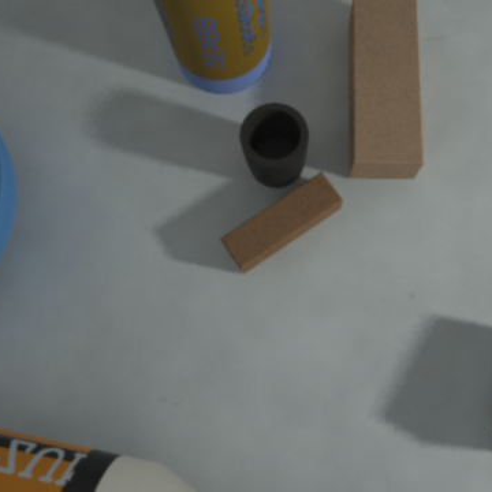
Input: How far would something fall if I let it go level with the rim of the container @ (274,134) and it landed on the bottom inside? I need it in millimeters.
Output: 29
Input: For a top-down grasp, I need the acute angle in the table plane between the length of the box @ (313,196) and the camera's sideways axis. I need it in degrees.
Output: 34
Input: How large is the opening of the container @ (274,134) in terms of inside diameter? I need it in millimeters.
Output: 27
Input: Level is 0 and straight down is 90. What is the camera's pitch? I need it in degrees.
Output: 76
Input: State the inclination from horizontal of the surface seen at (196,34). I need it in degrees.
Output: 90
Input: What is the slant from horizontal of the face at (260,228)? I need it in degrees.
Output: 0
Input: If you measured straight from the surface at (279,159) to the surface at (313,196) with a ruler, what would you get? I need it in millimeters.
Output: 29
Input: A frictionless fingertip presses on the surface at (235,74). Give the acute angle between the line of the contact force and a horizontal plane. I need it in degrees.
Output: 1
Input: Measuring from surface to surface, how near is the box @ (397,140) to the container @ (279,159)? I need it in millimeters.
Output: 24
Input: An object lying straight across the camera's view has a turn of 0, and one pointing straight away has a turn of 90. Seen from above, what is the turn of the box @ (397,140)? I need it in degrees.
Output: 88
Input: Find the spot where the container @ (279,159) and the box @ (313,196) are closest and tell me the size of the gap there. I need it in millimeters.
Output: 7
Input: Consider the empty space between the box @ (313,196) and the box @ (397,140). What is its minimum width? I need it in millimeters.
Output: 14
